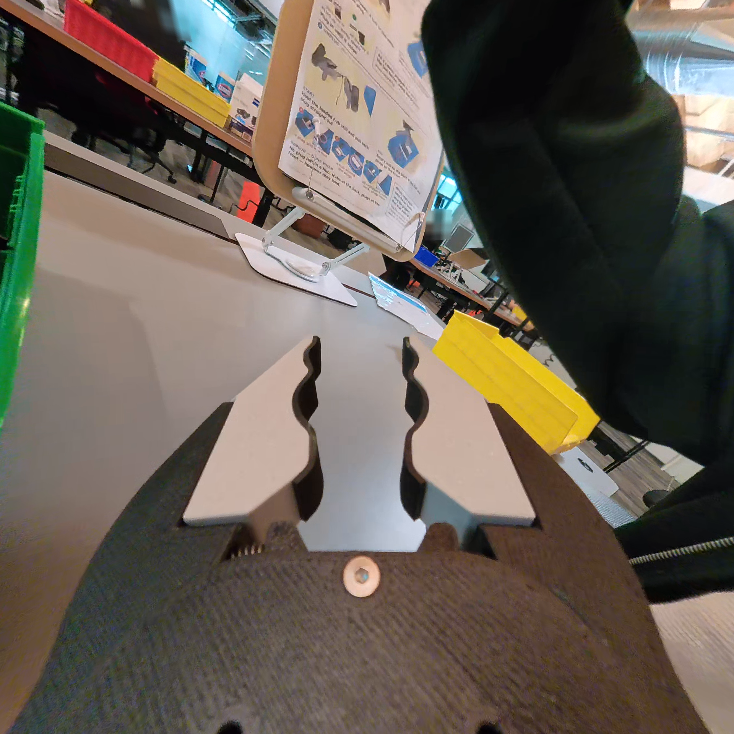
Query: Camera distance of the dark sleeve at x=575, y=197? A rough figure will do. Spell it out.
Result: Seventeen centimetres.
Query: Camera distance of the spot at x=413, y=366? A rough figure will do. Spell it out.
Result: Twelve centimetres.
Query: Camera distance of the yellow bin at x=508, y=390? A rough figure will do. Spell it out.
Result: Fifty-two centimetres.
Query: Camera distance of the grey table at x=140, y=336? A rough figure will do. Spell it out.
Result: Twenty-five centimetres.
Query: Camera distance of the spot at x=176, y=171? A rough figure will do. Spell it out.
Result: Three hundred thirty-nine centimetres.
